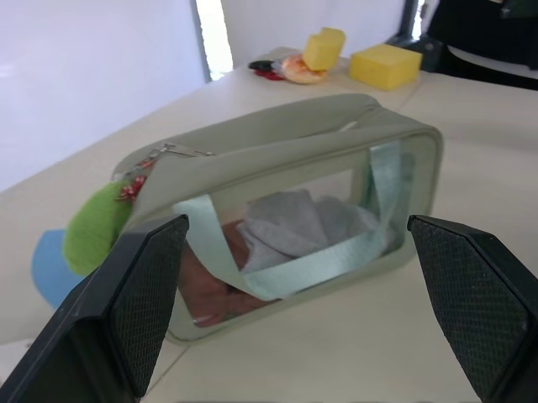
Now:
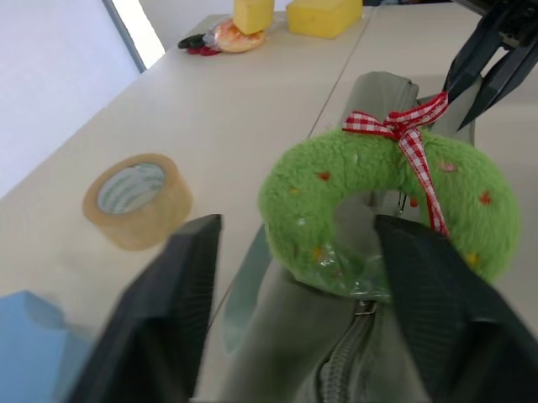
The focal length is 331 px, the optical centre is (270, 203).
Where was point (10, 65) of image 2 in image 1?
[108, 50]
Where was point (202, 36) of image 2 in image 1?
[270, 63]
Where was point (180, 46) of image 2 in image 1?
[249, 67]
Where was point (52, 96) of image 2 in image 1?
[131, 83]
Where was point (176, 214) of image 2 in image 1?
hidden
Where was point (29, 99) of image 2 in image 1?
[113, 81]
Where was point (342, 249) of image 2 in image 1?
moved
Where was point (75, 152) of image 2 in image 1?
[142, 132]
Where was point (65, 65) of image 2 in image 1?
[149, 60]
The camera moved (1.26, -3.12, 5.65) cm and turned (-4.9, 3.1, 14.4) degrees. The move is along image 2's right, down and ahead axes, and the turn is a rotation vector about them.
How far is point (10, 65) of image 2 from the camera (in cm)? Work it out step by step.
In image 1: (108, 50)
Lens distortion: too large to triangulate
Depth: about 58.7 cm
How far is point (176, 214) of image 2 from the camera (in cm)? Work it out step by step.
In image 1: hidden, so can't triangulate
Depth: about 34.6 cm
